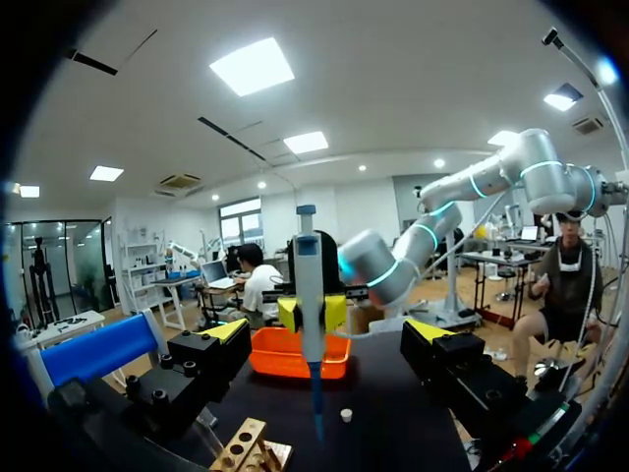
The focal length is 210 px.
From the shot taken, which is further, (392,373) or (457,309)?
(457,309)

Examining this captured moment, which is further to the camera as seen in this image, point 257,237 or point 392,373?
point 257,237

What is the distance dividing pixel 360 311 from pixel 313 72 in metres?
2.548

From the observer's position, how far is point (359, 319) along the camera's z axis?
2.271m

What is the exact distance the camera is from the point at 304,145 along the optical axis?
298.4 cm

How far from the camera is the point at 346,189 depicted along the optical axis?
17.309 feet

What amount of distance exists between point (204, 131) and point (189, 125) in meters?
0.266

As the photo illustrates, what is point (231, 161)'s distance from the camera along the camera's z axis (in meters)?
3.181

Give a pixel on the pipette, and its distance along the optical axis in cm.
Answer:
(307, 296), 17.9 cm

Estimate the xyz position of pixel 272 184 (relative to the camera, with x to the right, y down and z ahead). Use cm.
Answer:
(-125.2, -148.2, 477.1)

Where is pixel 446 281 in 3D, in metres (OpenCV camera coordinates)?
(2.445, 0.719, 3.644)

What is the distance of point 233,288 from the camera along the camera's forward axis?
6.571ft

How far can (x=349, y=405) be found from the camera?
0.356 meters

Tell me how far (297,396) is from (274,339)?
25.4 cm

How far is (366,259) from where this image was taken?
0.404 metres

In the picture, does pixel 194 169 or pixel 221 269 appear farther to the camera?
pixel 194 169

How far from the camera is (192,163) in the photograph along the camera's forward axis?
2757 mm

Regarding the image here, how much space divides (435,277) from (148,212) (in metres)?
6.667
